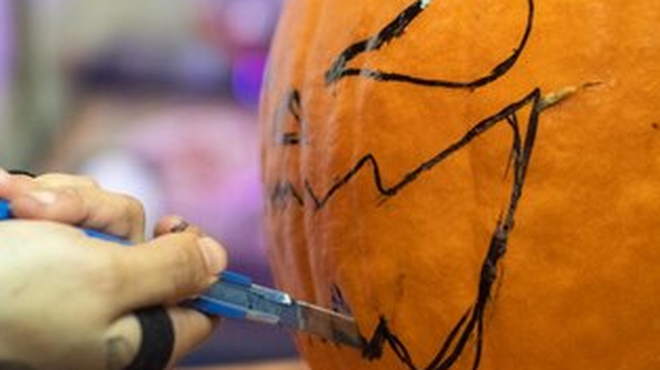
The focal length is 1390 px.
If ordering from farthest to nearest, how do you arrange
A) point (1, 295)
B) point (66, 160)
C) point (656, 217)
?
point (66, 160) → point (656, 217) → point (1, 295)

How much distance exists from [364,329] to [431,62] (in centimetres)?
15

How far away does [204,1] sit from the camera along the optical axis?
1.73 meters

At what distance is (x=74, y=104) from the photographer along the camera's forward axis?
1.62 meters

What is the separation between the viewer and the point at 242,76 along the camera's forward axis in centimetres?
177

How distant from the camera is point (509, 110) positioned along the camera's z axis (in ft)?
2.27

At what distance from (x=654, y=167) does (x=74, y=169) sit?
1.04 m

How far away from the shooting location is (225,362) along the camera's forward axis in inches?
66.9

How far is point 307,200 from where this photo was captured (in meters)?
0.78

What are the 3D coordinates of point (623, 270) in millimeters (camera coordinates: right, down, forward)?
(143, 42, 684)

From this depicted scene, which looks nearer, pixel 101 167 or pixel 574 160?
pixel 574 160

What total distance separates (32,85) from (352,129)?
926mm

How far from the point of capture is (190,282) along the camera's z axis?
0.63 meters

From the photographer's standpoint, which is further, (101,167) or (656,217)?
(101,167)

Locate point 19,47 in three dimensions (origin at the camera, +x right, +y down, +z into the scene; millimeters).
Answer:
(-359, -159, 1594)

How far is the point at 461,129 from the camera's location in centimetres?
71

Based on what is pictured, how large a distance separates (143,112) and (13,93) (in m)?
0.16

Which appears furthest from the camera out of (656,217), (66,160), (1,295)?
(66,160)

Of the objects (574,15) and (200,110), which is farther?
(200,110)

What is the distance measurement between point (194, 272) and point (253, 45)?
1171 millimetres

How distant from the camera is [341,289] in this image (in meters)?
0.76

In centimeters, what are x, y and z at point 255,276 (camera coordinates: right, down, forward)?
(-9, 11, 171)

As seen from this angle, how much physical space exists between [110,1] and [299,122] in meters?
0.92
